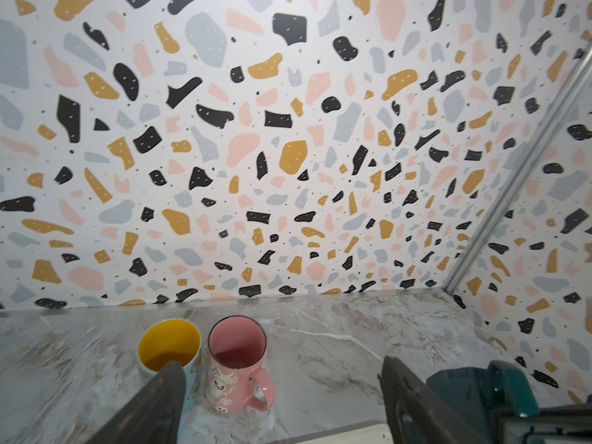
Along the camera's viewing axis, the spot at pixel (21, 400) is 33 centimetres out.
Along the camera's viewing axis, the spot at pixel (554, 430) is 16 centimetres out.
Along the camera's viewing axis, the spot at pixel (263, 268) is 60 centimetres out.
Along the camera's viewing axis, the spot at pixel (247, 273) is 59 centimetres out.
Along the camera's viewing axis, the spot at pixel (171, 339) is 37 centimetres out.
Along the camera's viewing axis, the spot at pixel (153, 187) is 43 centimetres out.
